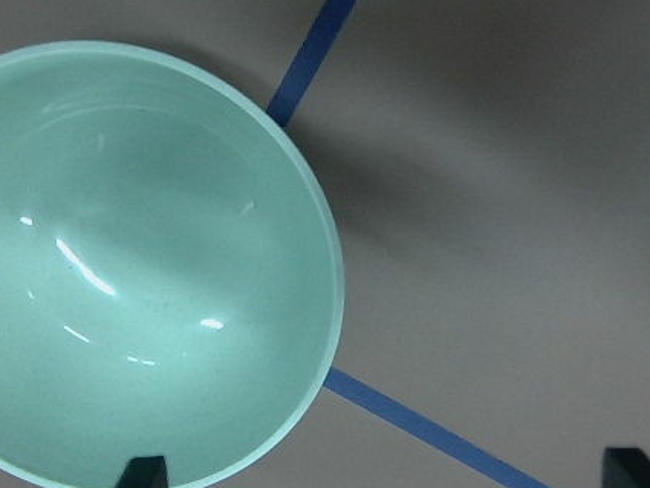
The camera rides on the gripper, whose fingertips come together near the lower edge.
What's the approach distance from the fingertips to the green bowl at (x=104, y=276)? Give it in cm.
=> ~10.9cm
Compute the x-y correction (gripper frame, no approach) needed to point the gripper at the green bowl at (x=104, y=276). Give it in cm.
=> 9.6cm left; 2.2cm up
